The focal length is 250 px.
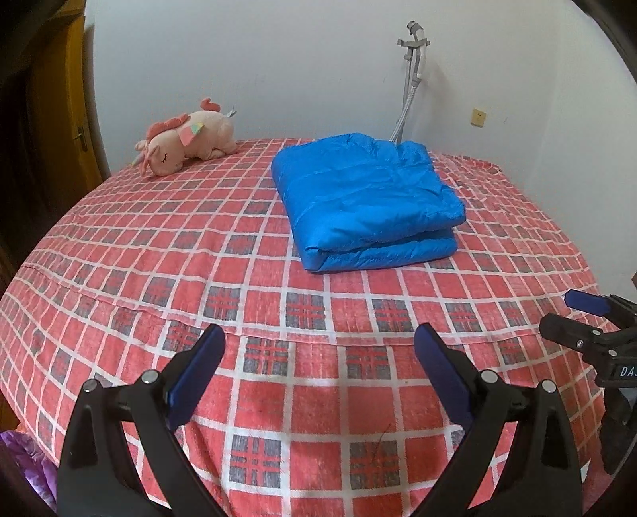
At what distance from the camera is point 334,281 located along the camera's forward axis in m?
0.288

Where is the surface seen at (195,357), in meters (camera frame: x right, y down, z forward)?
(-0.048, 0.037, 0.081)

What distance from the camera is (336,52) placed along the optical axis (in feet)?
2.639

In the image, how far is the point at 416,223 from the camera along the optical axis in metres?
0.262

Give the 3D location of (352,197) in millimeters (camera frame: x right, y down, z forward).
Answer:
(39, -74, 275)

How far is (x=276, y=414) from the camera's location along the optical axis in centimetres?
17.2

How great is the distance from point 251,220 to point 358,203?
7.38 inches

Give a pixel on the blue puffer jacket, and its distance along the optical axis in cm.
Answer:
(366, 203), 26.7 cm

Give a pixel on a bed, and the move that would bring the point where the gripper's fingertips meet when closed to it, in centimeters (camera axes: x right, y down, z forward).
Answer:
(120, 254), offset (-32.5, -4.6, 17.0)

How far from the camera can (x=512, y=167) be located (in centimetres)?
106.6

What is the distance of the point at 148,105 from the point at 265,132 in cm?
77.3

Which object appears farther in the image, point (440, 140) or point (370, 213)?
point (440, 140)

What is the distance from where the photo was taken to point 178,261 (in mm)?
297

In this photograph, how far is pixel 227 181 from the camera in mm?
488

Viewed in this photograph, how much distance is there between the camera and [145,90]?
0.860 metres

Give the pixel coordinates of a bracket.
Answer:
(415, 43)

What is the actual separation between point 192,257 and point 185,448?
0.791ft

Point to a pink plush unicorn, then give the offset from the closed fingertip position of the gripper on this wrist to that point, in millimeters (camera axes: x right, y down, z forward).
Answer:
[187,137], offset (-342, -356, 377)

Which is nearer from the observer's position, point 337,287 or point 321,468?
point 321,468

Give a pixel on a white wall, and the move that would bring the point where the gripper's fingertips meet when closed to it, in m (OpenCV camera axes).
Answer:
[279,59], offset (-0.187, -0.970, 0.706)

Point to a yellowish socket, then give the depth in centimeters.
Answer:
(478,117), 92.9 centimeters

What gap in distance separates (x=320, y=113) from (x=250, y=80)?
392 millimetres

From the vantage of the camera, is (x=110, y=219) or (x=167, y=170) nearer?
(x=110, y=219)
